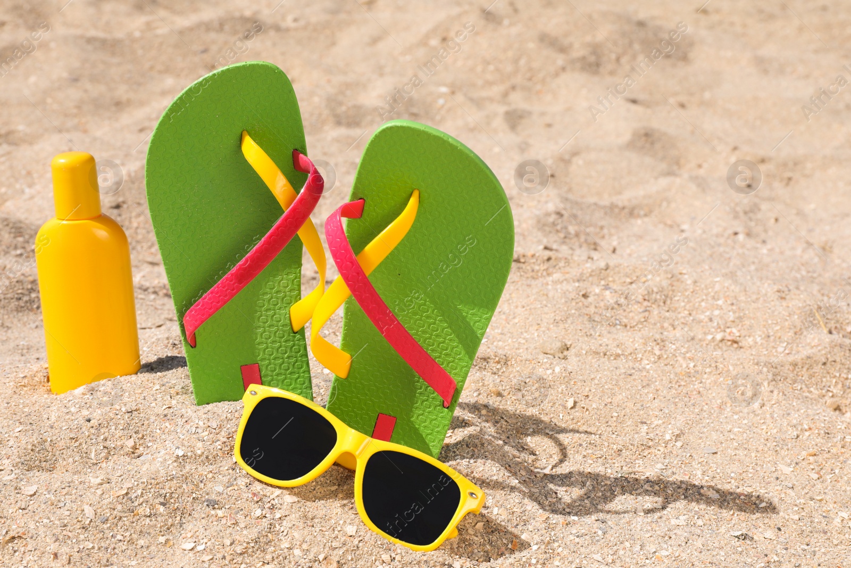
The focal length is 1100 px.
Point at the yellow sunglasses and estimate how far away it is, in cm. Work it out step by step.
Pixel: (376, 463)
Edges: (243, 416), (476, 512)
Apparent size = √((476 − 243)² + (512 − 416)²) = 252 px
Real size ≈ 14.1 cm
Distance from the camera = focal length × real size ÷ apparent size = 1100 × 14.1 ÷ 252 = 61.5 cm
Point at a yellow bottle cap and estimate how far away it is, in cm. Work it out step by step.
Pixel: (75, 186)
Edges: (71, 151), (79, 220)
Apparent size = √((79 − 71)² + (220 − 151)²) = 69 px
Real size ≈ 4.2 cm
Distance from the camera = focal length × real size ÷ apparent size = 1100 × 4.2 ÷ 69 = 67.0 cm
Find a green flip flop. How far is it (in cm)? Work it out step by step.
Pixel: (234, 227)
Edges: (224, 69), (242, 396)
Apparent size = √((242 − 224)² + (396 − 69)²) = 327 px
Real size ≈ 20.1 cm
Distance from the camera = focal length × real size ÷ apparent size = 1100 × 20.1 ÷ 327 = 67.6 cm
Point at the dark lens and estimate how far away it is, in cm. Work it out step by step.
Pixel: (408, 497)
Edges: (366, 466), (448, 525)
Apparent size = √((448 − 366)² + (525 − 466)²) = 101 px
Real size ≈ 5.6 cm
Distance from the camera = focal length × real size ÷ apparent size = 1100 × 5.6 ÷ 101 = 61.0 cm
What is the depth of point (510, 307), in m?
0.865
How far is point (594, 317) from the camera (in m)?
0.851
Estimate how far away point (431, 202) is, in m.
0.648
